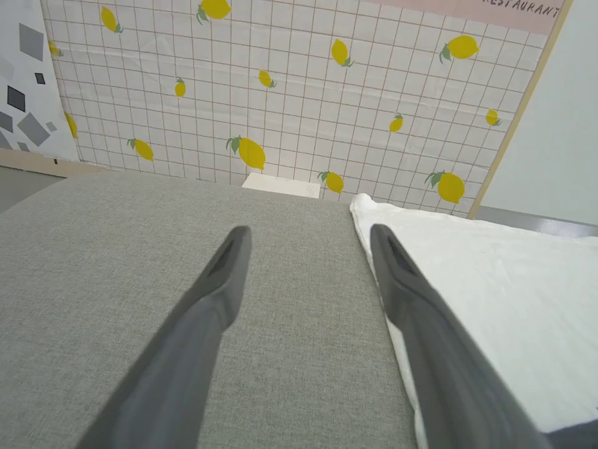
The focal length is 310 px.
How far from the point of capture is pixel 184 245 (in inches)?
11.81

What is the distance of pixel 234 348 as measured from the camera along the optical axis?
21.3cm

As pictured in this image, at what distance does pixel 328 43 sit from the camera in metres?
0.733

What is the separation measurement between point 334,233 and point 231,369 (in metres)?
0.185

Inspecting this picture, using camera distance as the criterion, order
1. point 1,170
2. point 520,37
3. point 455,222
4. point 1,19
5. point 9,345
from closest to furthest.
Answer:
point 9,345 < point 455,222 < point 520,37 < point 1,19 < point 1,170

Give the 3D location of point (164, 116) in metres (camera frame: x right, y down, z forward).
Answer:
(-0.395, -0.317, 0.885)

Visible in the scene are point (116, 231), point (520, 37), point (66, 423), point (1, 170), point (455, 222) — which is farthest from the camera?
point (1, 170)

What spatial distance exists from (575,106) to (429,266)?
1.007 m

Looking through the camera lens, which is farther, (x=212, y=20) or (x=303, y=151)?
(x=303, y=151)

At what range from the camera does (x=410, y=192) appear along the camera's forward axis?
923mm

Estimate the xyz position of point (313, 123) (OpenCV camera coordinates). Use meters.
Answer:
(0.040, -0.282, 0.847)

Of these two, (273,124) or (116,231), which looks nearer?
(116,231)

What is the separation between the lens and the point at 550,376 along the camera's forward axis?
21.9cm

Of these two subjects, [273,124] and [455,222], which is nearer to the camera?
[455,222]

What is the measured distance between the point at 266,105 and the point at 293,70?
11.9 cm

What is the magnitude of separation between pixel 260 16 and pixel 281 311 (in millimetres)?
744

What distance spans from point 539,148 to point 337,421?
45.98 inches

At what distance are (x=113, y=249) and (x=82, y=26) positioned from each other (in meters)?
0.827

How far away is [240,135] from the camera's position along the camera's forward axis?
0.889 m

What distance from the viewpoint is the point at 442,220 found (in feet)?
1.352

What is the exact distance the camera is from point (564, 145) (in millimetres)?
966

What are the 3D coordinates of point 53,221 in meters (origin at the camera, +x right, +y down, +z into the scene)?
(-0.259, -0.003, 0.316)

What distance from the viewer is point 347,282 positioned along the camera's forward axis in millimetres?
278
